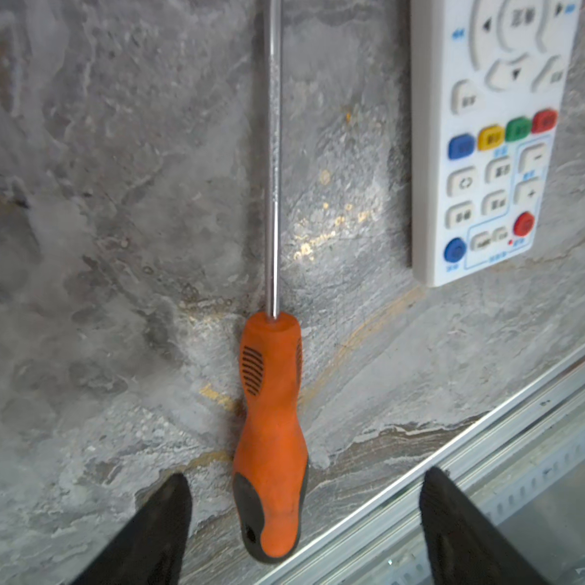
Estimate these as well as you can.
> Starting at the camera, which would the arm touch after the shorter straight move, the aluminium rail seen at (555, 430) or the orange-handled screwdriver seen at (270, 436)?
A. the orange-handled screwdriver
B. the aluminium rail
A
> If a flash went off at the camera, which object would its light reach first, the orange-handled screwdriver seen at (270, 436) or the aluminium rail seen at (555, 430)?
A. the aluminium rail
B. the orange-handled screwdriver
B
> Would a small rightward shift of the gripper, as seen by the wrist camera, take it away from or toward the aluminium rail seen at (555, 430)?
A. away from
B. toward
B
> For someone standing in front of the camera and facing it, is the aluminium rail seen at (555, 430) to their left or right?
A. left
B. right
A
